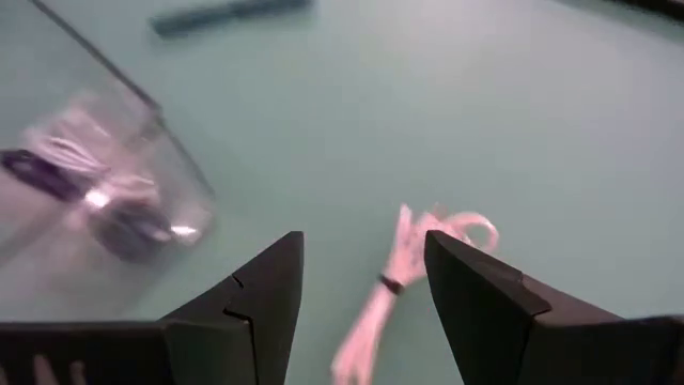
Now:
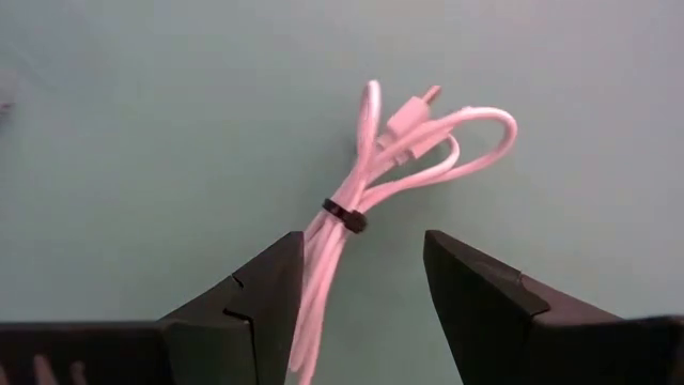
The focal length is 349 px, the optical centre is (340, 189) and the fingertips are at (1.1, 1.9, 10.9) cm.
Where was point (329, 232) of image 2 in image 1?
[378, 295]
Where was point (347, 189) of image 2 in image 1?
[390, 266]
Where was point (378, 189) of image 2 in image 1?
[409, 269]
